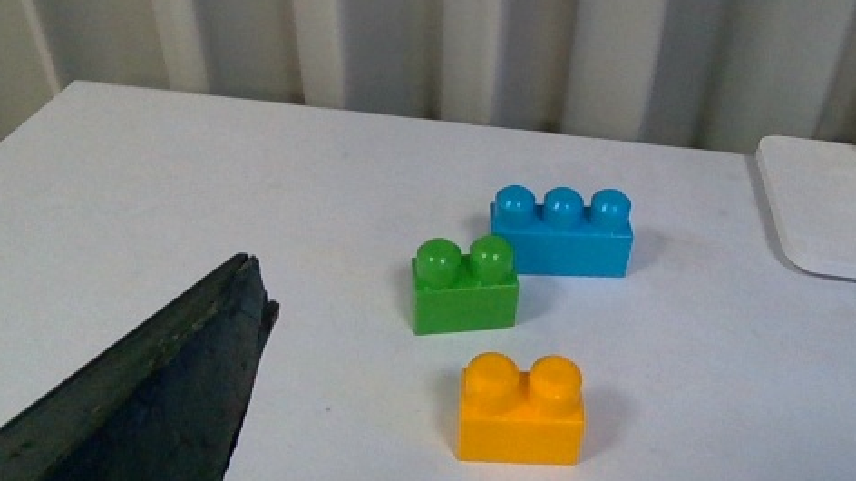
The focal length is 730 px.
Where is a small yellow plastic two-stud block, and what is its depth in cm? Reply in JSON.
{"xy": [515, 416], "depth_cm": 36.2}
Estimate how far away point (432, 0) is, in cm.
67.8
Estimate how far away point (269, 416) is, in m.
0.397
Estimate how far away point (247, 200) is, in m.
0.559
